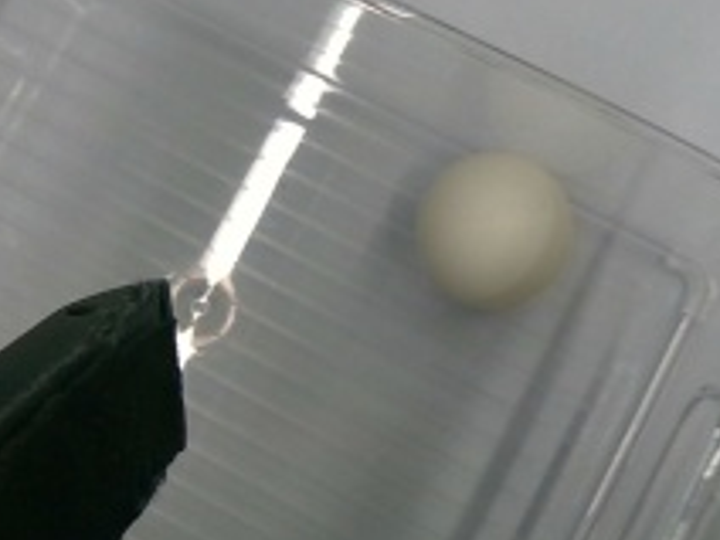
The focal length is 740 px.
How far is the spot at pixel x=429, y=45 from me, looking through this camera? I'd say 223 mm.
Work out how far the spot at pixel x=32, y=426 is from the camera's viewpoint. It's 67 mm away.
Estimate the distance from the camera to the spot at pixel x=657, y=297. Estimated at 206 mm.
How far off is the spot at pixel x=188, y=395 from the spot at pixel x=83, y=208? They're about 66 mm apart.
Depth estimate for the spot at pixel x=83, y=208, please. The camera is 240 mm from the spot at pixel x=83, y=208.
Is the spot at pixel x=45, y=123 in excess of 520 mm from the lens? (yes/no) No
